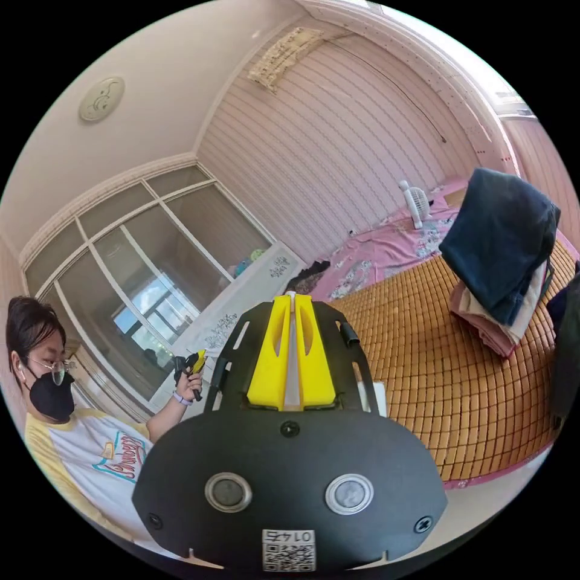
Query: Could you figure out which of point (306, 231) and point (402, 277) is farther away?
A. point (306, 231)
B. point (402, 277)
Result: A
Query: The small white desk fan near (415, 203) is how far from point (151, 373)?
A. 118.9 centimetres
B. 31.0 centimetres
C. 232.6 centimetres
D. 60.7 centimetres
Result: C
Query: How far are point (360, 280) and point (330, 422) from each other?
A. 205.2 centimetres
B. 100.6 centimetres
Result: B
